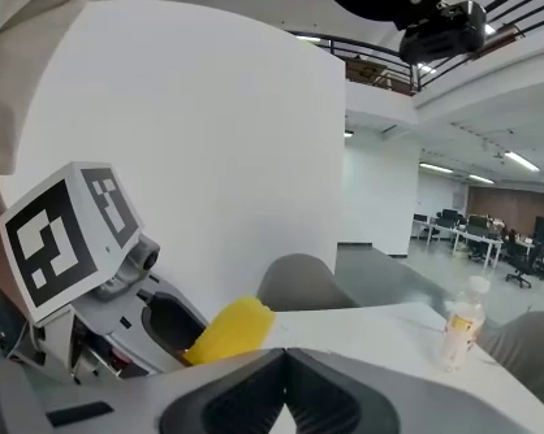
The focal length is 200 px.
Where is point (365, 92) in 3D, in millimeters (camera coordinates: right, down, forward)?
(1284, -1827, 2501)

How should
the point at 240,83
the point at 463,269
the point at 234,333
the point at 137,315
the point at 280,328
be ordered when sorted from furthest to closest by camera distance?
1. the point at 463,269
2. the point at 240,83
3. the point at 280,328
4. the point at 234,333
5. the point at 137,315

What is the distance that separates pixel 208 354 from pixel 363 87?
3371 millimetres

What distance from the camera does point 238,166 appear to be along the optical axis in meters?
1.191

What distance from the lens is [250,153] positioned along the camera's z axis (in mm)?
1188

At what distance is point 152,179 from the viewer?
1.147m

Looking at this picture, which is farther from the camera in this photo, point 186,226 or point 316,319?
point 186,226

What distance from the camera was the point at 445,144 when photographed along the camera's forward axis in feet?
11.971

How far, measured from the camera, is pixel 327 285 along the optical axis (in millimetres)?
753

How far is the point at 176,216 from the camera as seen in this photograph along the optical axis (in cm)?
118.9

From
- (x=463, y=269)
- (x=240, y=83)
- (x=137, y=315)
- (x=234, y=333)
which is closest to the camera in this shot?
(x=137, y=315)

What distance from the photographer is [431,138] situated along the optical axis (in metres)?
3.577

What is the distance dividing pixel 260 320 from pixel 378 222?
4.447 m

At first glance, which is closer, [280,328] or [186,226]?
[280,328]

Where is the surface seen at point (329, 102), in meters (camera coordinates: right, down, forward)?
(0.359, -0.753, 1.187)

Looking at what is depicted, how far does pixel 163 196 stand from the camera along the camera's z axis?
1166 millimetres

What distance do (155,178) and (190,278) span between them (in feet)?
2.265

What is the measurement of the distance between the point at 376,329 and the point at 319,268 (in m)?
0.412

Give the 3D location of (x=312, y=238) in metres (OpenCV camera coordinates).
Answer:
(0.273, 0.139, 1.279)

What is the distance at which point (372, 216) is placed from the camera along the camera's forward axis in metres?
3.947

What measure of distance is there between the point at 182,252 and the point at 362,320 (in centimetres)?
114.2

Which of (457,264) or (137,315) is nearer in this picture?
(137,315)

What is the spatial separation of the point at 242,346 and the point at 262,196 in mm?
1105
